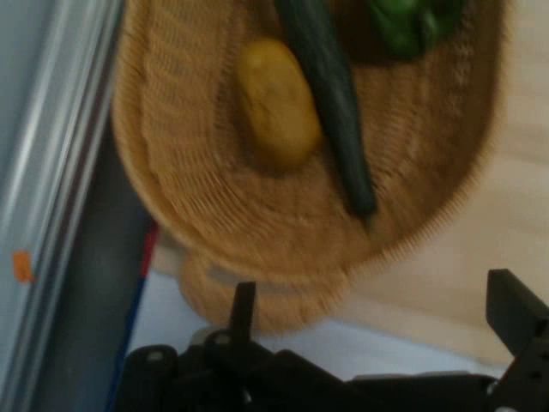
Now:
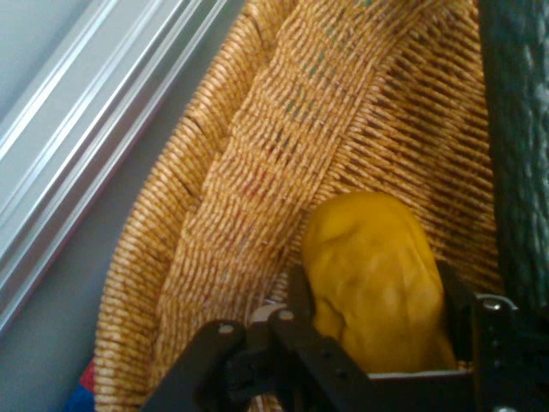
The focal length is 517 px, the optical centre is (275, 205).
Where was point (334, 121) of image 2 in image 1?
[209, 16]
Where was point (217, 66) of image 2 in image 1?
[130, 2]
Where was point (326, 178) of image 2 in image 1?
[214, 49]
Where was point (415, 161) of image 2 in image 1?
[260, 24]
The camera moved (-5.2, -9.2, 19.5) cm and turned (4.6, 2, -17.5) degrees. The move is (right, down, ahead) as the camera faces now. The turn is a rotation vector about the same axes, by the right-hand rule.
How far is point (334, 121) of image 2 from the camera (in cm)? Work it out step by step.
Same point in image 1: (209, 16)
Lens distortion: small
Without the rotation = (209, 16) rotated by (-4.6, -2, 17.5) degrees = (245, 47)
Shift in x = 245 - 334 = -89 px
Pixels from centre = 245 - 275 = -30 px
Depth = (focal length * move right - pixels from centre * move ahead) / shift = (517 * (-5.2) - (-30) * 19.5) / (-89) = (-2688.4 - (-585)) / (-89) = -2103.4 / (-89) = 23.6 cm
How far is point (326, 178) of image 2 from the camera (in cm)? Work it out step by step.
Same point in image 1: (214, 49)
Lens distortion: small
Without the rotation = (214, 49) rotated by (-4.6, -2, 17.5) degrees = (240, 79)
Shift in y = 79 - 178 = -99 px
Pixels from centre = 79 - 205 = -126 px
Depth = (focal length * move down - pixels from centre * move ahead) / shift = (517 * (-9.2) - (-126) * 19.5) / (-99) = (-4756.4 - (-2457)) / (-99) = -2299.4 / (-99) = 23.2 cm
